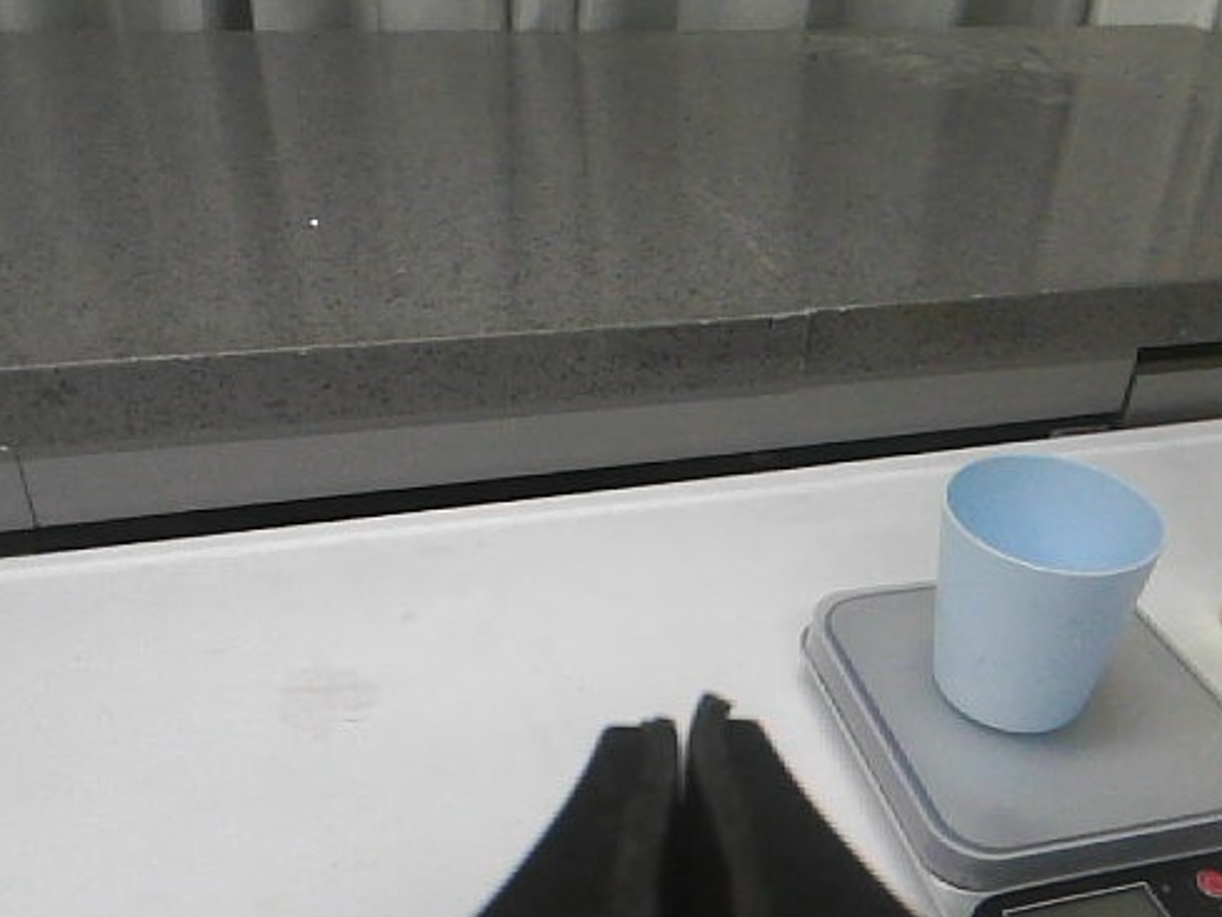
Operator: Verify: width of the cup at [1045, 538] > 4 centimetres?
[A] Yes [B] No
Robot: A
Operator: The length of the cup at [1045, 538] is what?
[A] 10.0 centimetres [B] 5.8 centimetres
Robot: A
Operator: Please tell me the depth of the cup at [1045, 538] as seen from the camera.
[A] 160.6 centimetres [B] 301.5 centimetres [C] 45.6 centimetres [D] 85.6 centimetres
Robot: C
